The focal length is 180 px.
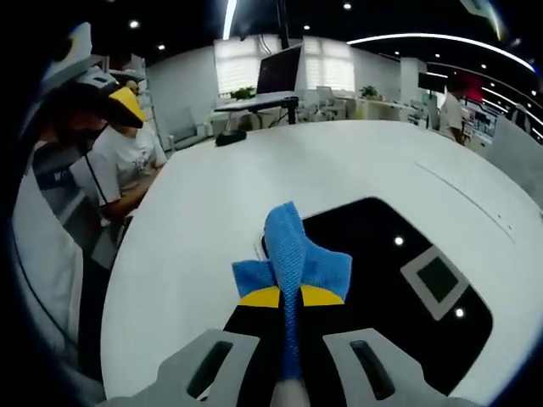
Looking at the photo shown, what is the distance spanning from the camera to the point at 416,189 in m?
0.229

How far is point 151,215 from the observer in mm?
236

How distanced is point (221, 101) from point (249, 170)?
2.638 m

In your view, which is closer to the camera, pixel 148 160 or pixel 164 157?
pixel 148 160

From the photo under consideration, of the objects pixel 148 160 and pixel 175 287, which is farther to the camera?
pixel 148 160

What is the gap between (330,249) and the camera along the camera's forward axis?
0.512ft

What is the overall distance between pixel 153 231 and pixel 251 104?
52.0 centimetres

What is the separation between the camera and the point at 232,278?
14.6 cm

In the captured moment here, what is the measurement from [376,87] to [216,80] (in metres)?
4.631

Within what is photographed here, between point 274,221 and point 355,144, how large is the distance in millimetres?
371

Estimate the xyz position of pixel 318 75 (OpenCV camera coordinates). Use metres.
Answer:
(0.951, -3.557, 3.764)

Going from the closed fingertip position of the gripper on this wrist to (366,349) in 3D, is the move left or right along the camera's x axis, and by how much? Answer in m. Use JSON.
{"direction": "right", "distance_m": 0.019}

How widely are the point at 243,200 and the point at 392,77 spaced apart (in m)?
6.788

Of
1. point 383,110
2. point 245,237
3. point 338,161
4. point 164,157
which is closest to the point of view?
point 245,237

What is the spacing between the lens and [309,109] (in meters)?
3.846

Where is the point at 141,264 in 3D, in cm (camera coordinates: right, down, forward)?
(-17.0, 6.9, 15.7)

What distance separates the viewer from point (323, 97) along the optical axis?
3384mm

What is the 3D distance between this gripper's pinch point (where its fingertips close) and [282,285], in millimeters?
28

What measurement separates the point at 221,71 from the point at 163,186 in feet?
14.975

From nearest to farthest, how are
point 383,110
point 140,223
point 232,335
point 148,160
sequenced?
1. point 232,335
2. point 140,223
3. point 148,160
4. point 383,110

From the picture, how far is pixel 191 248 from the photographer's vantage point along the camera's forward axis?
17.7 centimetres

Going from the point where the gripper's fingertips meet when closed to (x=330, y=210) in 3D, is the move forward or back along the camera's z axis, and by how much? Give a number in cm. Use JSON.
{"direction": "forward", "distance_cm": 7.2}

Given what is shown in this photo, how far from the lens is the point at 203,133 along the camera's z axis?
2.346 m

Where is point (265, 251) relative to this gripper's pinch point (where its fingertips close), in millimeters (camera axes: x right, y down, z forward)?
(-28, -14, 36)

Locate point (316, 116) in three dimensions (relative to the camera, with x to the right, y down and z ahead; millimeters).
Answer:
(789, -2180, 3840)

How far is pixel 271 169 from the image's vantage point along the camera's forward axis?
0.316 metres

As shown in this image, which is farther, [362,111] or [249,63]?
[249,63]
